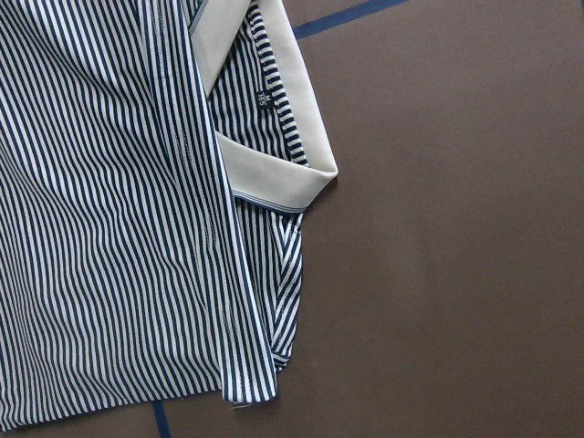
Tell me how far it is between the spot at pixel (248, 47) and the spot at pixel (87, 116). Answer in cm. Reply in plain English.

14.9 centimeters

The spot at pixel (253, 244) is how far from the camera? Answer in cm. Reply in plain English.

The depth is 33.6 centimeters.

Please compute the straight-line distance between the spot at pixel (291, 292) and the spot at pixel (117, 188). Answer in cm. Reply in plain English.

Roughly 16.9 centimeters in a straight line.

How far into the scene is the spot at pixel (134, 219), counting from the camera? Answer in cm. Reply in plain English.

The depth is 35.0 centimeters.

camera to the spot at pixel (117, 188) distance pls
Answer in cm. Reply in plain English.

That's 35.3 centimeters.

What's the depth to the spot at pixel (248, 47)? Answer in cm. Reply in plain English.

The depth is 32.8 centimeters.

Please report the distance between the lens and the spot at pixel (291, 292). Answer in cm. Reply in plain English.

Maybe 32.9 centimeters.

